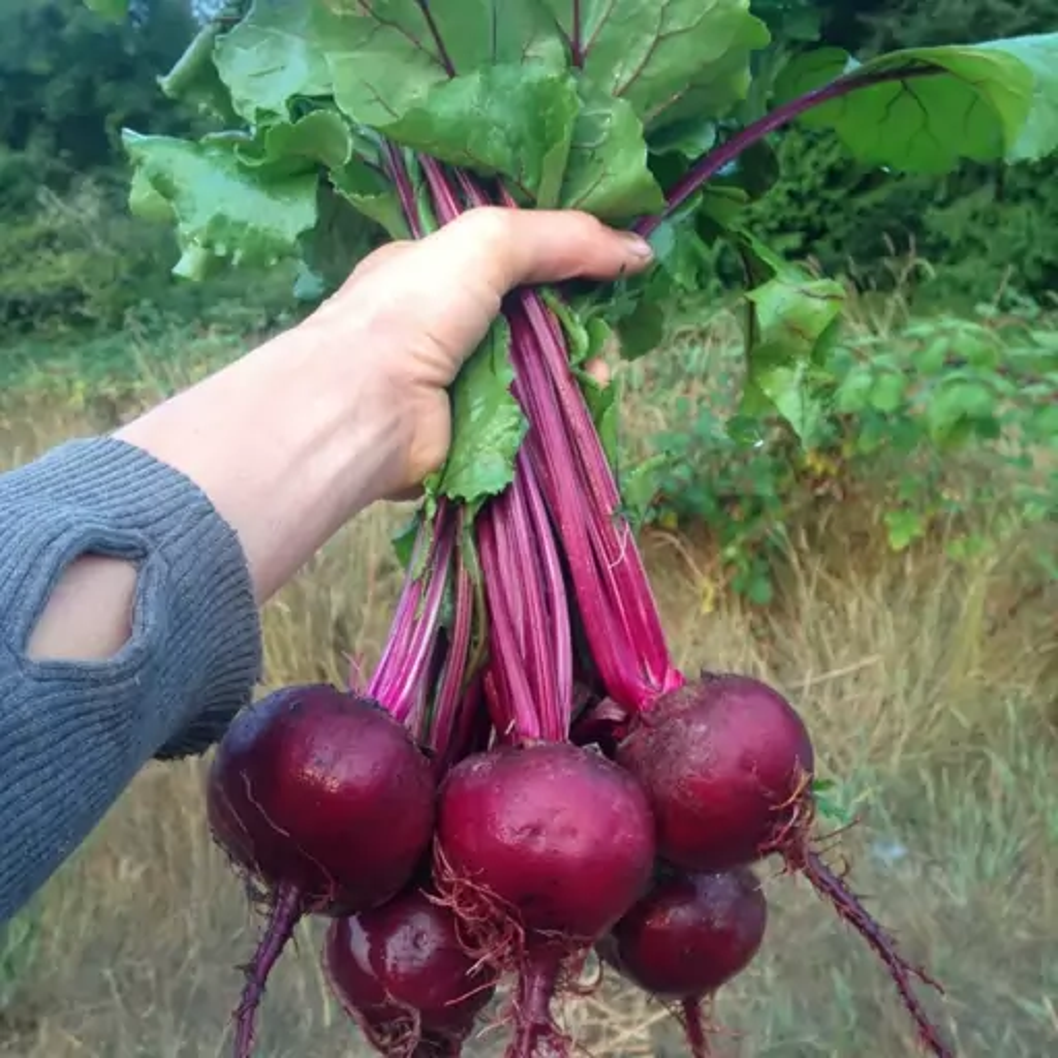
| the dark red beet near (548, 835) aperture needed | 7.5 cm |
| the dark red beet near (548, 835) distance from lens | 68.6 cm |
